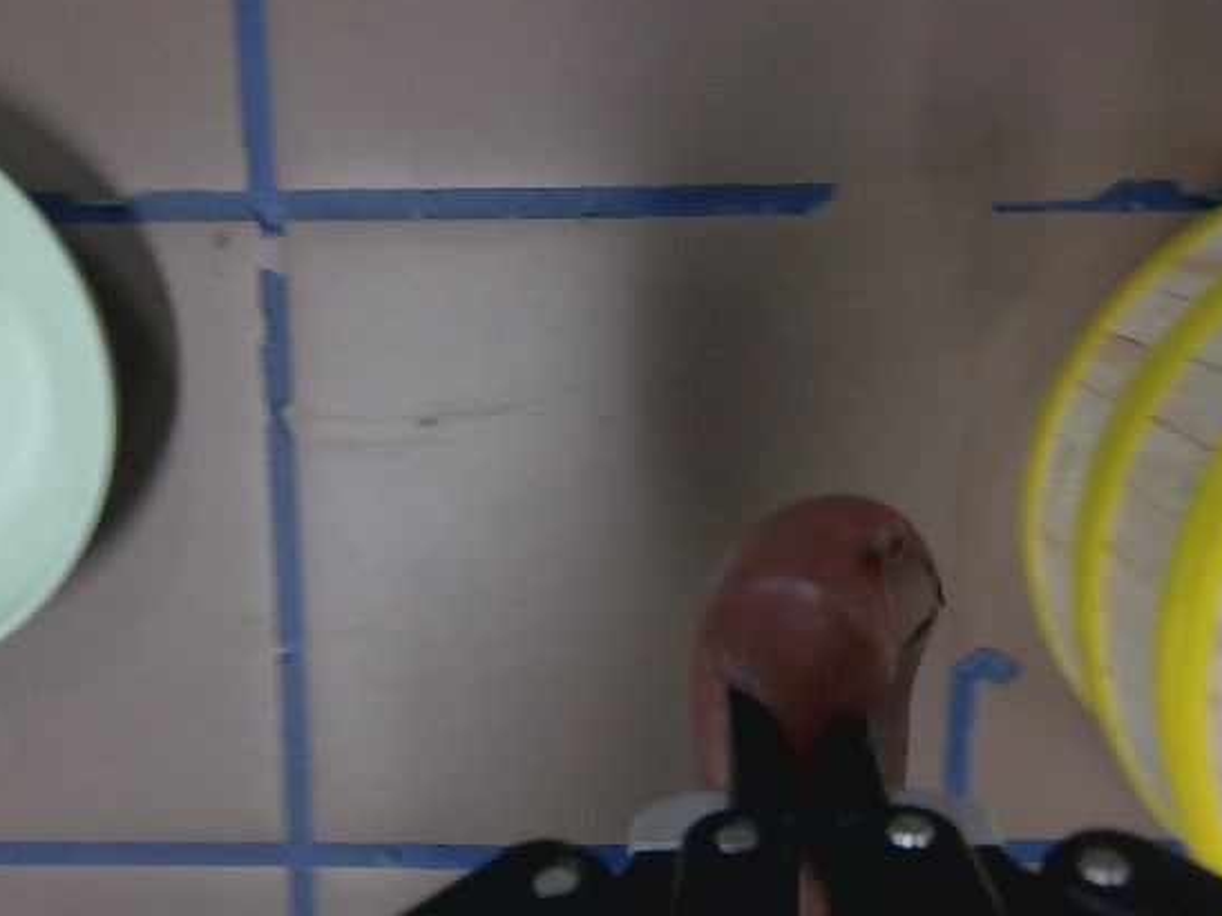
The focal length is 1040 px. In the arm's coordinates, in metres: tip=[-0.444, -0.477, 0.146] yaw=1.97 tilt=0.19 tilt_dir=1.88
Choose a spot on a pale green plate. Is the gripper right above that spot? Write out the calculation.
Pale green plate: pixel (52, 389)
Where the gripper would land: (648, 487)
Offset right in the image: about -0.182 m
Offset up in the image: about 0.039 m
Image right, in the arm's axes = (cos(yaw), sin(yaw)) = (cos(1.97), sin(1.97)) = (-0.389, 0.921)
Image up, in the arm's axes = (-sin(yaw), cos(yaw)) = (-0.921, -0.389)
Move = offset right * image right + offset up * image up = -0.182 * (-0.389, 0.921) + 0.039 * (-0.921, -0.389) = (0.035, -0.183) m
Goal = tip + move = (-0.444, -0.477) + (0.035, -0.183) = (-0.409, -0.660) m
Distance to move = sqrt(0.035^2 + (-0.183)^2) = 0.186 m
Lined up (within 0.02 m)? 0.186 >= 0.02, so no
